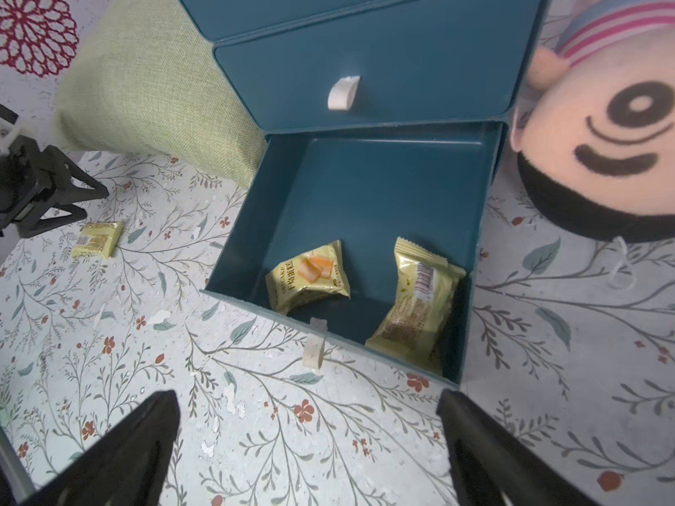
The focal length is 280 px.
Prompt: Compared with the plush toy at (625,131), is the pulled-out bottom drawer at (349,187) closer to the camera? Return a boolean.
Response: false

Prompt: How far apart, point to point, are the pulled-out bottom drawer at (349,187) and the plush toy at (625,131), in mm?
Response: 185

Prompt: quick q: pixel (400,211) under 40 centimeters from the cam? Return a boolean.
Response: true

